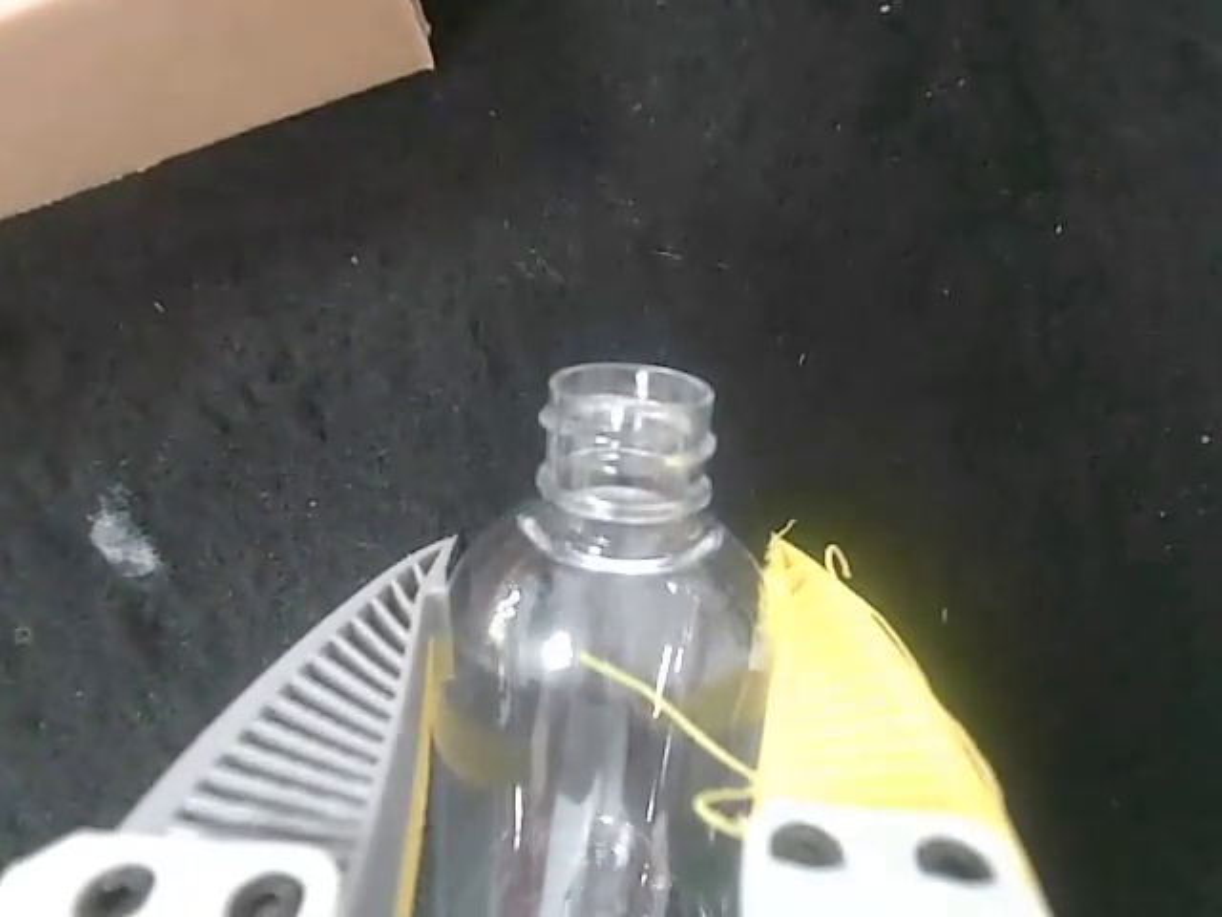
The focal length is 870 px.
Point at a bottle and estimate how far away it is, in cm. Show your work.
Location: (566, 782)
Edge pixels: (442, 637), (759, 647)
Span in pixels = √((759 − 442)² + (647 − 637)²) = 317 px
Actual span ≈ 3.9 cm
Depth = focal length × actual span ÷ span in pixels = 870 × 3.9 ÷ 317 = 10.7 cm
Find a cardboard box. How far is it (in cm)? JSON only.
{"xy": [117, 86], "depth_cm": 13.0}
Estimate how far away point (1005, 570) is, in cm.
15.6
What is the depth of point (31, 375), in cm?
15.9
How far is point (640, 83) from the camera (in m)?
0.157
